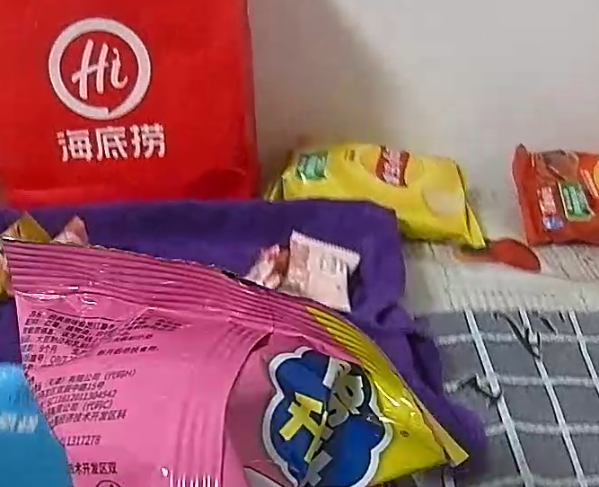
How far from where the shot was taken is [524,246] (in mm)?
484

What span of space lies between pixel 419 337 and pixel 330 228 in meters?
0.15

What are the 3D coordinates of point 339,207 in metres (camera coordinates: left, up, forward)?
(-0.032, 0.030, 0.447)

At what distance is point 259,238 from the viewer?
17.66 inches

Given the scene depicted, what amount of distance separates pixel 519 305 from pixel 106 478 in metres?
0.39

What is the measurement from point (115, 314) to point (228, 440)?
3.5 centimetres

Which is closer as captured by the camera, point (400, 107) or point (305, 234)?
point (305, 234)

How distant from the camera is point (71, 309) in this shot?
0.10m

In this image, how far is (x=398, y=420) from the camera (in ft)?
0.31

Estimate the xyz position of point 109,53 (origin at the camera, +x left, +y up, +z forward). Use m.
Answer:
(0.141, 0.151, 0.393)

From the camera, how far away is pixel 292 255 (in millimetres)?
404

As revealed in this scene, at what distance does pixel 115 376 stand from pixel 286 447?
31 millimetres

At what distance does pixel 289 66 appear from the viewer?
1.702 feet

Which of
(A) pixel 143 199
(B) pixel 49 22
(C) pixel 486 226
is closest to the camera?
(B) pixel 49 22

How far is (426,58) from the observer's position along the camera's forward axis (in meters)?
0.52

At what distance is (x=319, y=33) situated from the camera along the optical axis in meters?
0.50

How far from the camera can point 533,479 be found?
264mm

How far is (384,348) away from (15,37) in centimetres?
35.9

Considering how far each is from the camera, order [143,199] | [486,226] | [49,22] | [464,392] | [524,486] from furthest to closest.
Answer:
[486,226] → [143,199] → [49,22] → [464,392] → [524,486]

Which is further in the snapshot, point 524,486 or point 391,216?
point 391,216

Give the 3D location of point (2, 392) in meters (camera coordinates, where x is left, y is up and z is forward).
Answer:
(0.148, -0.070, 0.241)

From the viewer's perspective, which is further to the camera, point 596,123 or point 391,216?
point 596,123

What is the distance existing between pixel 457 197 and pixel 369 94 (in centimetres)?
13.7
